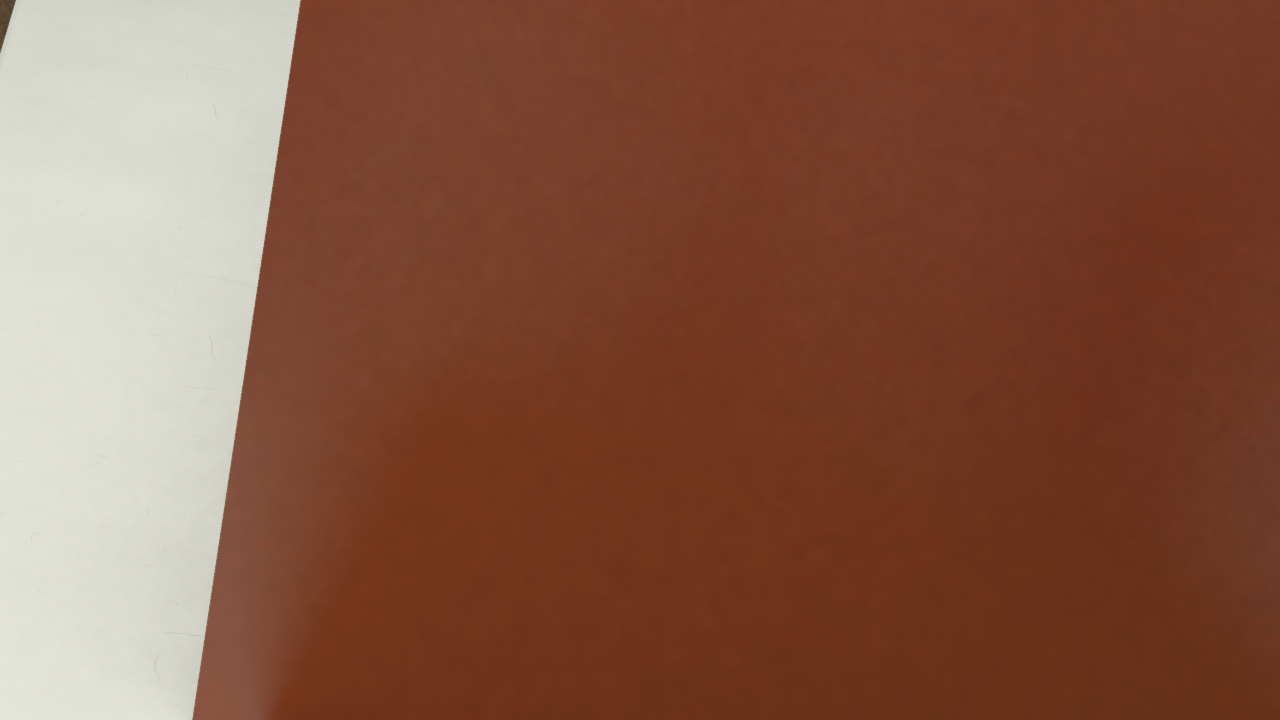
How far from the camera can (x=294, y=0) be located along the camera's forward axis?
87.4 centimetres

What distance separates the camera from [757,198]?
0.372 m

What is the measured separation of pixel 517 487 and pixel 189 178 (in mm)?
318

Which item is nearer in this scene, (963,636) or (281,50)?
(963,636)

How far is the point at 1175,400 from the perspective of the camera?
38.9 cm

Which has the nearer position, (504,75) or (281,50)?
(504,75)

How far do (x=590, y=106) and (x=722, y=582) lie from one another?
0.101 meters

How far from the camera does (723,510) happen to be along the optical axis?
1.312ft

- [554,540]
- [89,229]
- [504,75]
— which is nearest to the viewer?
[504,75]

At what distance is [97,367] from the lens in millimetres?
551

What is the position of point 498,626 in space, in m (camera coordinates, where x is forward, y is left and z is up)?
(0.412, 0.028, -0.053)

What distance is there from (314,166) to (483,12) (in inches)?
1.67

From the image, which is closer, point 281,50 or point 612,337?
point 612,337

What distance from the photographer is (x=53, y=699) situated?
422 mm

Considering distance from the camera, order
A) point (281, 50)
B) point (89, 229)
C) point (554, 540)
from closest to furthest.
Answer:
point (554, 540), point (89, 229), point (281, 50)

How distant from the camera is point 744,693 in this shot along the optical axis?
1.371 ft

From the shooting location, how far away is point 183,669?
44.0cm

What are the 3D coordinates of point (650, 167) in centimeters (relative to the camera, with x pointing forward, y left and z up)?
(37.0, -0.2, 3.5)

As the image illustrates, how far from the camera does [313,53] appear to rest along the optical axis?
14.23 inches

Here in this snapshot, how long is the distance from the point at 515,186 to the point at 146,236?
290mm

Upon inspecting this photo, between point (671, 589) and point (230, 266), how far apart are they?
264mm

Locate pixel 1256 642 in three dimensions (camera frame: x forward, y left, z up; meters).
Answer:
(0.411, -0.123, -0.056)

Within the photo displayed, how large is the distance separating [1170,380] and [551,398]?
0.117m
